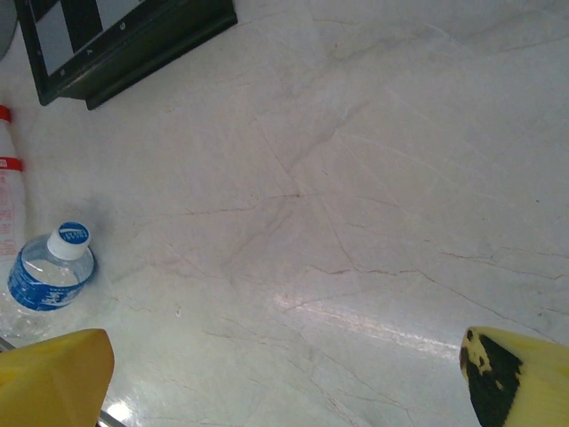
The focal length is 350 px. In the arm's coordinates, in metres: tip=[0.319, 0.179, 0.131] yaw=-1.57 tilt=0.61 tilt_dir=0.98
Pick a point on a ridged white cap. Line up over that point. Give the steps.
Ridged white cap: at (68, 242)
Where the gripper would land: (392, 252)
Error right in the image ≈ -0.266 m
Error up in the image ≈ -0.014 m (measured in the arm's xy plane; from this camera angle, the point appears above the landing spot)
Image right, in the arm's axes = (cos(yaw), sin(yaw)) = (cos(-1.57), sin(-1.57)) = (0.001, -1.000)
Image up, in the arm's axes = (-sin(yaw), cos(yaw)) = (1.000, 0.001)
Move = error right × image right + error up × image up = -0.266 × (0.001, -1.000) + (-0.014) × (1.000, 0.001) = (-0.014, 0.266) m
Goal = tip + move = (0.319, 0.179) + (-0.014, 0.266) = (0.305, 0.445) m
Distance to move = √((-0.014)² + 0.266²) = 0.266 m
Lined up before the move (within 0.02 m)? 0.266 ≥ 0.02, so no
